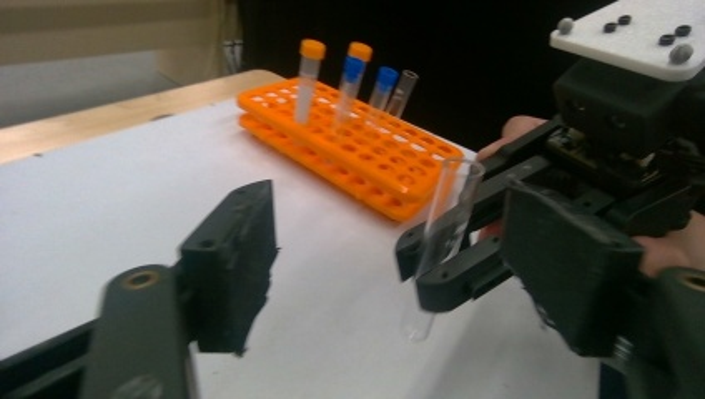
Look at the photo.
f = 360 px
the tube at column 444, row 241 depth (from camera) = 147 mm
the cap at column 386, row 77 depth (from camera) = 322 mm
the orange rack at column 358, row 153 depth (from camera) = 355 mm
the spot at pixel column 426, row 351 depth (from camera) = 253 mm
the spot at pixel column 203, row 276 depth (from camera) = 71 mm
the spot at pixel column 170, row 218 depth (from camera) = 306 mm
